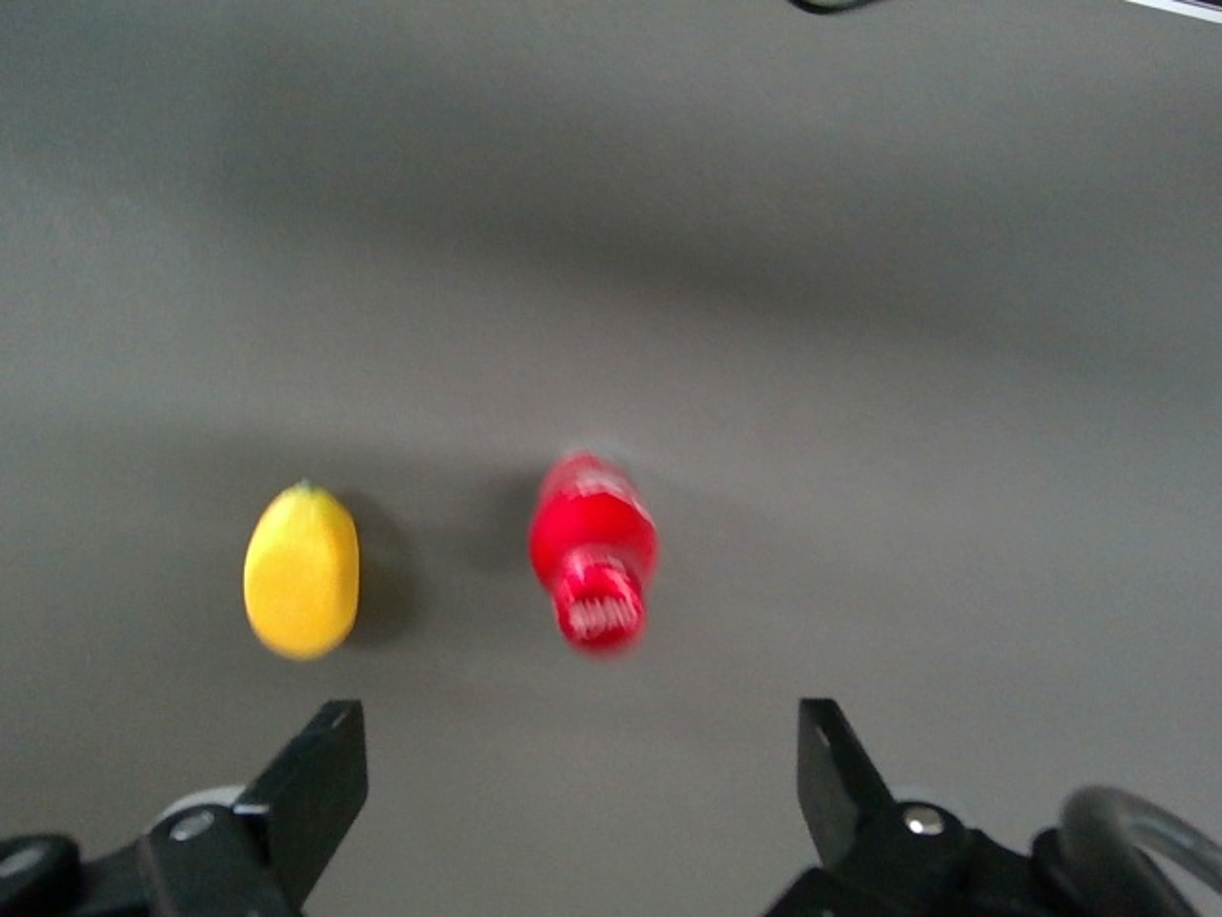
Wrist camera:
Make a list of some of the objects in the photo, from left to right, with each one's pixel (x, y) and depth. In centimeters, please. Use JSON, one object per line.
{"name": "yellow mango", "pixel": [302, 554], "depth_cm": 34.7}
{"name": "red bottle", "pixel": [592, 541], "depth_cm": 25.6}

